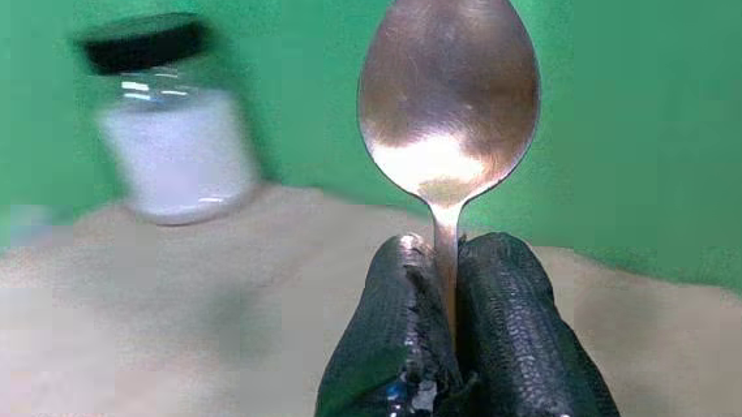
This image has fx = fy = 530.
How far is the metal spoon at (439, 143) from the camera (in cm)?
11.9
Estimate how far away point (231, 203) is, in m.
0.455
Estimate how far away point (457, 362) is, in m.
0.074
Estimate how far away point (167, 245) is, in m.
0.429
